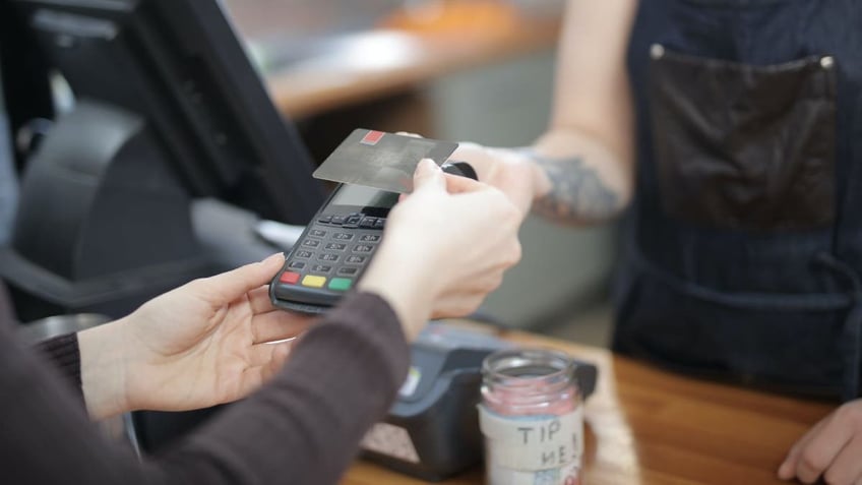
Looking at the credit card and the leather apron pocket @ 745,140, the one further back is the leather apron pocket.
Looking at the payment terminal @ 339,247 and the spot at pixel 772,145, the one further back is the spot at pixel 772,145.
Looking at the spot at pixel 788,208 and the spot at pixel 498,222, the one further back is the spot at pixel 788,208.
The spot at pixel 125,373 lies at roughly 108.8 cm from the camera.
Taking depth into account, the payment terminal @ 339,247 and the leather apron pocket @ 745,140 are 50.0 cm apart.
